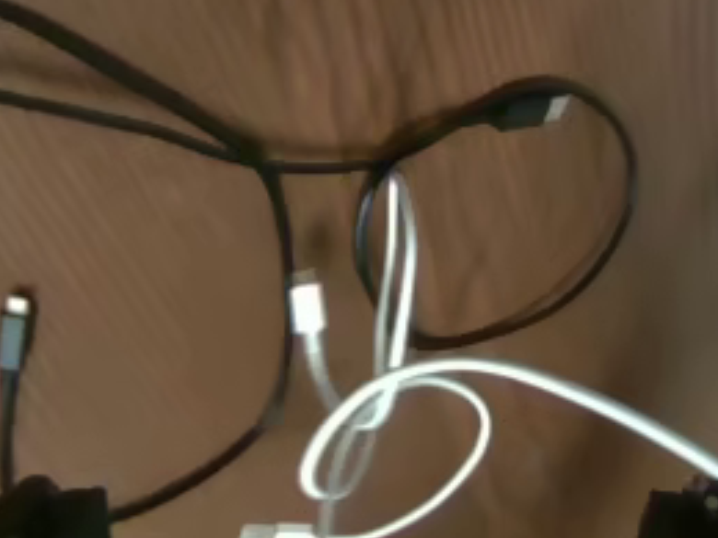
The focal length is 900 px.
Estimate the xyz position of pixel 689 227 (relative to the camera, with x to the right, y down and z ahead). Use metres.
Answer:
(0.185, -0.023, 0.498)

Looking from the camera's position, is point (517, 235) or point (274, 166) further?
point (517, 235)

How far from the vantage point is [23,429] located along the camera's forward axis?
34.0 centimetres

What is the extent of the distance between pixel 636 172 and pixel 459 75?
13.6 centimetres

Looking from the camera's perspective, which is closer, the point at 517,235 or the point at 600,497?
the point at 517,235

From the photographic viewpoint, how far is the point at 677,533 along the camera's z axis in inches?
3.90

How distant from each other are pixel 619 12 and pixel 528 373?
0.626ft

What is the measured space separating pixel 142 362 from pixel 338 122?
4.74 inches

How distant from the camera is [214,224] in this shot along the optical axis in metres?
0.341

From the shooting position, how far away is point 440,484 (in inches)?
19.13

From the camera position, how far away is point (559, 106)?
0.403 meters

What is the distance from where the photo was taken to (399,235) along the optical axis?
0.390 metres

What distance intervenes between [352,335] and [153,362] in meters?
0.091

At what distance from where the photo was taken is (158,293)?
13.50 inches

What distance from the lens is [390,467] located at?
45.9cm

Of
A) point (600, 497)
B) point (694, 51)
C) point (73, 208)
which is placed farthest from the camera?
point (600, 497)

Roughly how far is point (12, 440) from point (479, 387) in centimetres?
22.9

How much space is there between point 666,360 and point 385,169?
26.8 cm

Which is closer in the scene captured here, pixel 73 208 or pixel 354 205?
pixel 73 208

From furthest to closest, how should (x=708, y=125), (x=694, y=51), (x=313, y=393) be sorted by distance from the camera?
(x=708, y=125) > (x=694, y=51) > (x=313, y=393)

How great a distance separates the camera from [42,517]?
0.091 m

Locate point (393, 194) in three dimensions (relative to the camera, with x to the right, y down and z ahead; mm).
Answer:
(15, -32, 378)

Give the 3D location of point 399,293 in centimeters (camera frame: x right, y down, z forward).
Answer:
(1.8, 1.1, 40.5)
